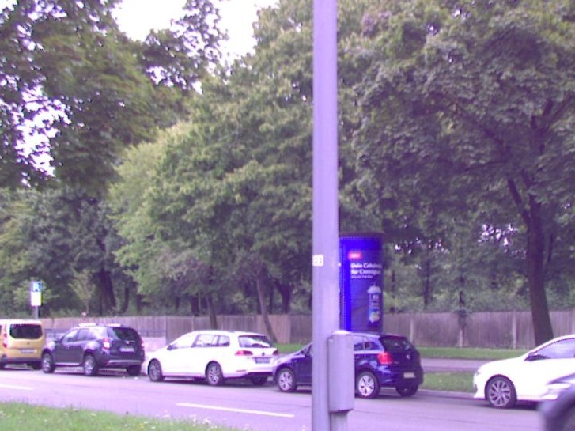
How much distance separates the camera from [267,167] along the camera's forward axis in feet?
89.1

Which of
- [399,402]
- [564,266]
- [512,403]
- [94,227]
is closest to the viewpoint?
[512,403]

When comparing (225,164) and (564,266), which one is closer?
(225,164)

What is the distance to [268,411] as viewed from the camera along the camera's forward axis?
13.8 meters

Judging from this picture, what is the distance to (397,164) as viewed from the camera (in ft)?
55.2

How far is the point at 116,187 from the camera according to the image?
9.17 meters

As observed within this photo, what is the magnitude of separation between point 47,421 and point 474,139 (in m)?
9.23

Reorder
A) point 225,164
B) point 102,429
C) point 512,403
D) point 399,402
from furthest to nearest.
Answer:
point 225,164, point 399,402, point 512,403, point 102,429

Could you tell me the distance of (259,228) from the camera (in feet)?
88.8

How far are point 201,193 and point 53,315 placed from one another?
58.0 metres

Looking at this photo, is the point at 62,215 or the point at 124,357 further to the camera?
the point at 62,215

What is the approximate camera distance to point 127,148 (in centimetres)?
869

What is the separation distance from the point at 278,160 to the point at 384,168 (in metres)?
10.2

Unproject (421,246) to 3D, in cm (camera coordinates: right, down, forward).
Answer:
(561, 125, 3274)

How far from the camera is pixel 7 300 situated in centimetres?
7774

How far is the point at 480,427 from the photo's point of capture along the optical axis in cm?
1133

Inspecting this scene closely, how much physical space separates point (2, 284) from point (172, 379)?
62.6 m

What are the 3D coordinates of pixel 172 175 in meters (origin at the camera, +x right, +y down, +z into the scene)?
(-4.24, -1.40, 30.37)

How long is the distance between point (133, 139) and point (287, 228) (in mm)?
17896

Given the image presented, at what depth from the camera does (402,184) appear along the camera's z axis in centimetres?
1657

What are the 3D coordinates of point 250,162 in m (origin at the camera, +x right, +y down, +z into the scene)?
(-1.26, -1.78, 28.44)

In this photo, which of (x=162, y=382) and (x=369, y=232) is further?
(x=369, y=232)

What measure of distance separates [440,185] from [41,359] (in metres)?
15.6
